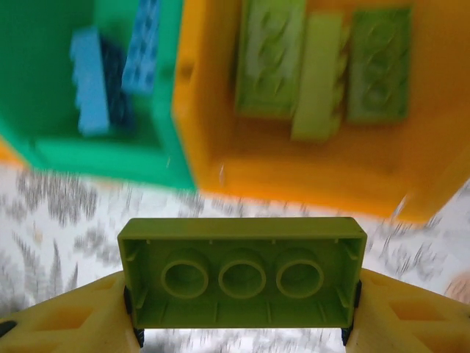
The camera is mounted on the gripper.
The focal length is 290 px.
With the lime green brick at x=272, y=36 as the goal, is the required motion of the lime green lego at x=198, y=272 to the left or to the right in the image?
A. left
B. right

B

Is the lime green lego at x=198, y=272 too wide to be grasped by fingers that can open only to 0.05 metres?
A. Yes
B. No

B

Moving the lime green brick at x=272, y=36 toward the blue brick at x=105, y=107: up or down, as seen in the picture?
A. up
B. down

B

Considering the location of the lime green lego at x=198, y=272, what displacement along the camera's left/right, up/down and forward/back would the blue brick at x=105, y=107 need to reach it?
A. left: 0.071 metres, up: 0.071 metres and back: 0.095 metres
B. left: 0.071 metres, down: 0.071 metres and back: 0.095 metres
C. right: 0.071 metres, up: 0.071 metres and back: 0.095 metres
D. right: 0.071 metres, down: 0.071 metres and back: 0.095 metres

D

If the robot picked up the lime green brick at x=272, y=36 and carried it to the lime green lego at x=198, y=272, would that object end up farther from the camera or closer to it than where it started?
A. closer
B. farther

A

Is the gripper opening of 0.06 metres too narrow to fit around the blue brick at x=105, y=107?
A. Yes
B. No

B

